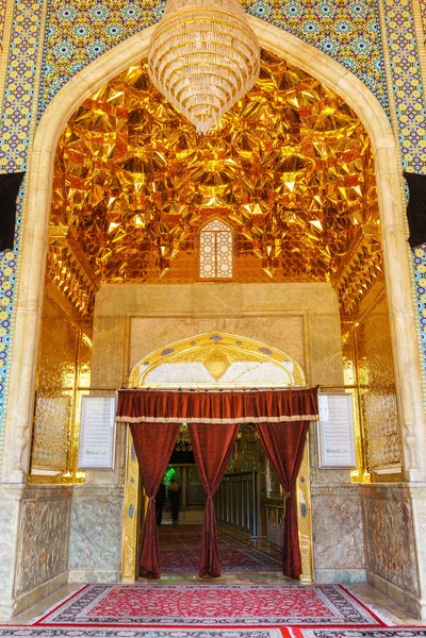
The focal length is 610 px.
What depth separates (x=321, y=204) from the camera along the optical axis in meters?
6.92

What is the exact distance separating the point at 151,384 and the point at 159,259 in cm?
155

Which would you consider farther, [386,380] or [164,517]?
[164,517]

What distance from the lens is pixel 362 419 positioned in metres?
6.78

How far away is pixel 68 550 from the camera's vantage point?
6289 millimetres

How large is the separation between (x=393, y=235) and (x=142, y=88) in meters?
2.72

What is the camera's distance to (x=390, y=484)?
4.98 metres

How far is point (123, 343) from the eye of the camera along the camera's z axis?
7.16 m

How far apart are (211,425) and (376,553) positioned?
214 centimetres

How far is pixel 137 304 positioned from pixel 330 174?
2.70 m

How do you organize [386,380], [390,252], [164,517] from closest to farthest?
[390,252], [386,380], [164,517]

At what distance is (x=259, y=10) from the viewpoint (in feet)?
17.5

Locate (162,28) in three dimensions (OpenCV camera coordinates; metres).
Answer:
(-0.31, -1.77, 3.67)

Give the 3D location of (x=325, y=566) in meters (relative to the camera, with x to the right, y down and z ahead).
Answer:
(1.18, 2.60, 6.35)

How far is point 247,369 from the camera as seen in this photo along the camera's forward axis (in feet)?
23.6

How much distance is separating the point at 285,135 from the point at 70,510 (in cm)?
453

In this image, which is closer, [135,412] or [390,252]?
[390,252]

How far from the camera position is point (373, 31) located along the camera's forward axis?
5.29 metres

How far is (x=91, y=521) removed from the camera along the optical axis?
21.1ft

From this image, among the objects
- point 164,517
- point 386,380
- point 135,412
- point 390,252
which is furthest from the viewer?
point 164,517

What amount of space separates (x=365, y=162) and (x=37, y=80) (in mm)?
3088

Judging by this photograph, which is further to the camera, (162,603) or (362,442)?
(362,442)

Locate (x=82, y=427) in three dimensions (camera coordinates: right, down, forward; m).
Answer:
(-1.47, 1.23, 6.80)
